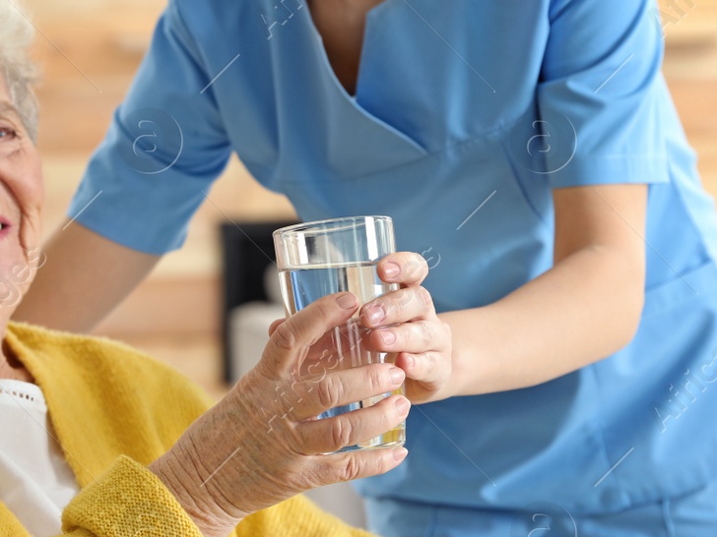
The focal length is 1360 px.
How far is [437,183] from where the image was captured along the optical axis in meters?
1.25

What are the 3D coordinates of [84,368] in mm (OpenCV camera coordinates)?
(-256, 94, 1270)

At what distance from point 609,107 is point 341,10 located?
28 cm

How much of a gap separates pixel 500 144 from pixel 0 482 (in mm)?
523

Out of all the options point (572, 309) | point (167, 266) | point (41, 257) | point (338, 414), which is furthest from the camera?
point (167, 266)

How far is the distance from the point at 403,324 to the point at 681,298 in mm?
454

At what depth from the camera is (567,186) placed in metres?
1.17

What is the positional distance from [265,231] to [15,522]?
2864mm

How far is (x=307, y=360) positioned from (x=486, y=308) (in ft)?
0.61

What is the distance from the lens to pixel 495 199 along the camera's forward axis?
1.24 metres

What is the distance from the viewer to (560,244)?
117 cm

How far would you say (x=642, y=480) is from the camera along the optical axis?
124 cm

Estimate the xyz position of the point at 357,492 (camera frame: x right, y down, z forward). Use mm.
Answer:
(-2, 240, 1452)

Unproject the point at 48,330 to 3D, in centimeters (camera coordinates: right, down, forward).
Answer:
(-30, 6, 131)

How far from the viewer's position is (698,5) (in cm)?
399

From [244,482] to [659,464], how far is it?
0.48 meters

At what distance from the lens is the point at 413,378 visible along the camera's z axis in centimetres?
93

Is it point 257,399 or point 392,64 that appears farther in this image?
point 392,64

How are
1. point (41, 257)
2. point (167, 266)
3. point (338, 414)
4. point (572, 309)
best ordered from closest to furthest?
point (338, 414) < point (572, 309) < point (41, 257) < point (167, 266)

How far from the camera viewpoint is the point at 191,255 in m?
3.89

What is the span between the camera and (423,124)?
1.25m

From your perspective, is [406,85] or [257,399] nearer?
[257,399]

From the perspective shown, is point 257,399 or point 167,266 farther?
point 167,266
